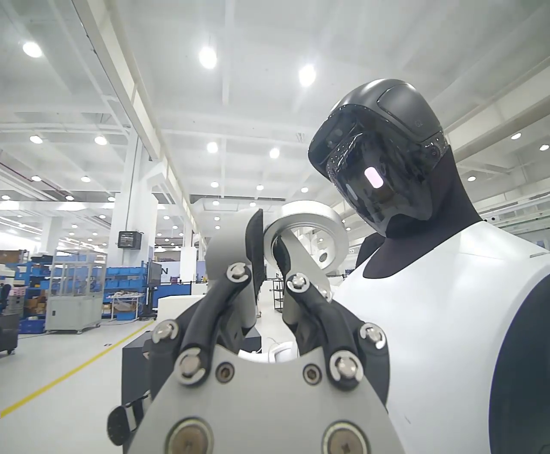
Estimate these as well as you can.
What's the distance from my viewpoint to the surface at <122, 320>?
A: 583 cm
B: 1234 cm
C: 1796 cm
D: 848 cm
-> A: 583 cm
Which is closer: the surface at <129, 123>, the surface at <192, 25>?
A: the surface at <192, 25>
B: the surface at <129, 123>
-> A: the surface at <192, 25>
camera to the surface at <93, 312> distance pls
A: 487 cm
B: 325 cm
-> A: 487 cm
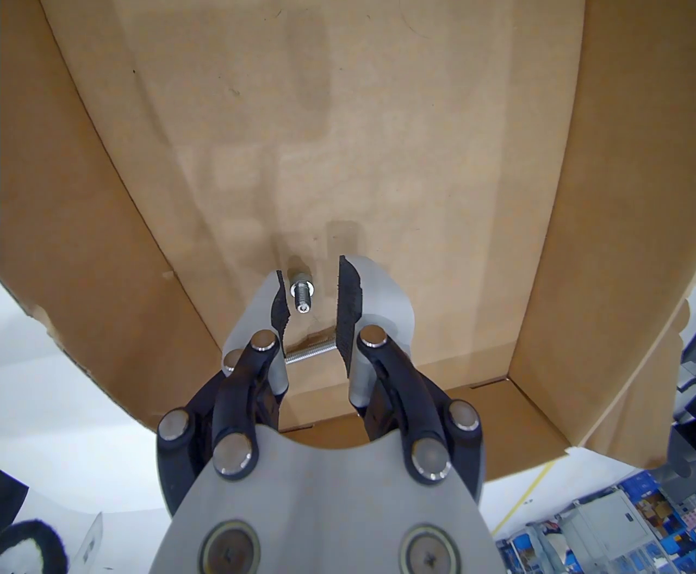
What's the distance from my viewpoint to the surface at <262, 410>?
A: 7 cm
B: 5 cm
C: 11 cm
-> A: 7 cm
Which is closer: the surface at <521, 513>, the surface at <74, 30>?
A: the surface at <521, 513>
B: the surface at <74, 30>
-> B: the surface at <74, 30>
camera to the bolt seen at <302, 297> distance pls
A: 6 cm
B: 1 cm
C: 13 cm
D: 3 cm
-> C: 13 cm
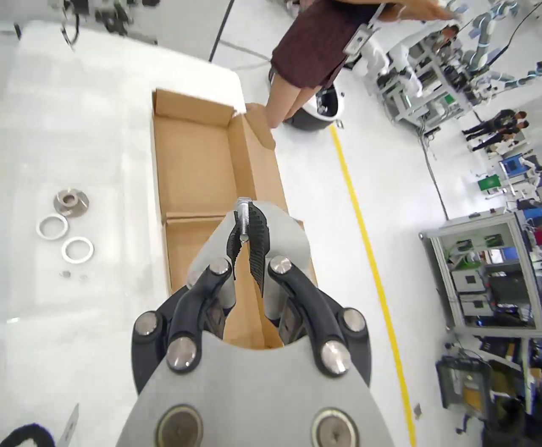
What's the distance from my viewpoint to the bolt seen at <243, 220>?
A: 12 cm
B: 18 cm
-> A: 12 cm
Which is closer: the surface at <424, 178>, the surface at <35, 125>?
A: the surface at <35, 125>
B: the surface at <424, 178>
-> A: the surface at <35, 125>
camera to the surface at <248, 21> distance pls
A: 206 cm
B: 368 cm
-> A: 206 cm
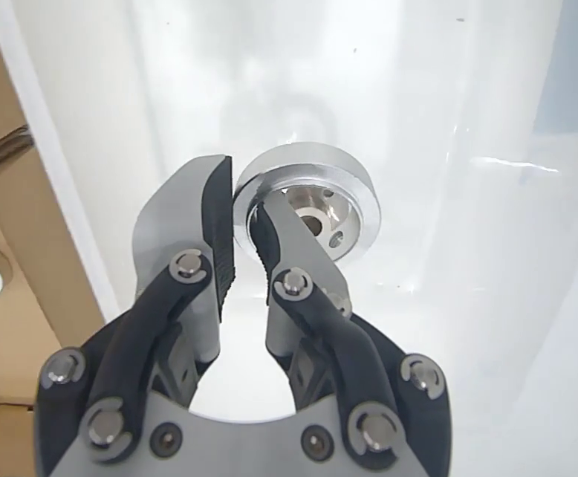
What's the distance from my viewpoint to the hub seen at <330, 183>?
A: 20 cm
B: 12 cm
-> B: 12 cm
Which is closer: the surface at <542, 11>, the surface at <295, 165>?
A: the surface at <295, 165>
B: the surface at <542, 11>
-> A: the surface at <295, 165>
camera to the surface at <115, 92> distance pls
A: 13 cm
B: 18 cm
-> B: 18 cm
